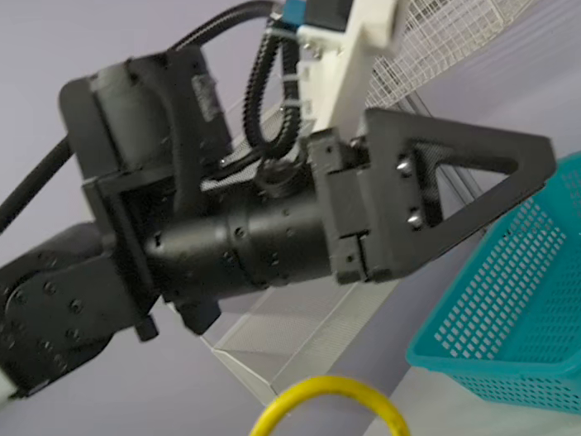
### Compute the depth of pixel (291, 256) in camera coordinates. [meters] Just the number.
0.276

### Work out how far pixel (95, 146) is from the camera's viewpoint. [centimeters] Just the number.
29.0

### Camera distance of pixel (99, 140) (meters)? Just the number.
0.288

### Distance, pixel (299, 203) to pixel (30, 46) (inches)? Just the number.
23.2

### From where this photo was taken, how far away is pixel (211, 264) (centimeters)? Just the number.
29.1

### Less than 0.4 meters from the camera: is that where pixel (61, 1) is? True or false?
false

